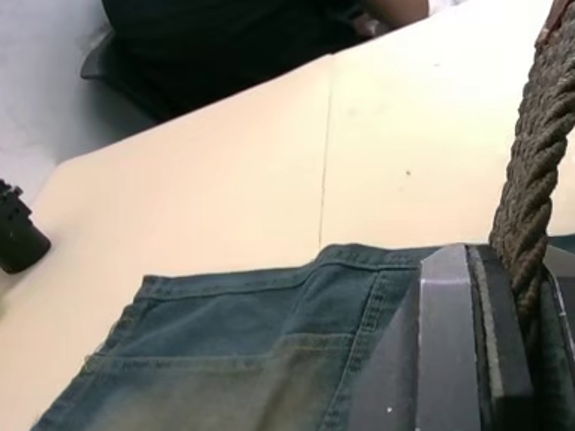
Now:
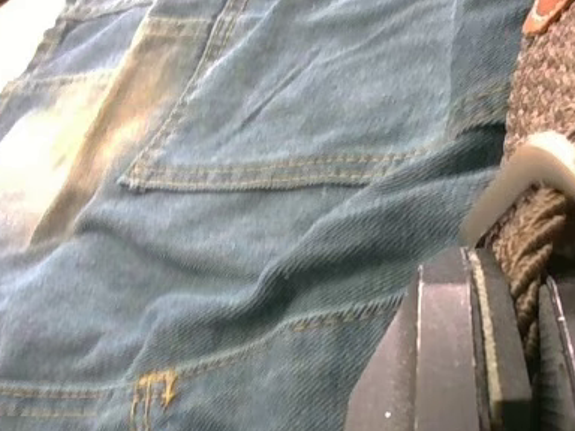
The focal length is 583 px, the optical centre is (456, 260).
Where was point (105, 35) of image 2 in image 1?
[199, 320]
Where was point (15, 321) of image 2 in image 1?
out of view
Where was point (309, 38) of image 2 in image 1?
hidden
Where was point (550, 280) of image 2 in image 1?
on the gripper
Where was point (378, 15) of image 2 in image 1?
hidden
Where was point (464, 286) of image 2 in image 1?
on the gripper
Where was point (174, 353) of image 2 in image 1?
out of view
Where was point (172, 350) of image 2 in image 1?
out of view
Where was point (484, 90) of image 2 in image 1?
out of view
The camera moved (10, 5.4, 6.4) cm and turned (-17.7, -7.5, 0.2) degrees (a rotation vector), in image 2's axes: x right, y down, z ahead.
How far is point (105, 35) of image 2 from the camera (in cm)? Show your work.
In image 1: (199, 320)
Lens distortion: too large to triangulate
Depth by eye: about 37.9 cm
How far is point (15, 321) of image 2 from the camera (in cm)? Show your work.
In image 1: out of view, so can't triangulate
Depth by eye: about 22.1 cm
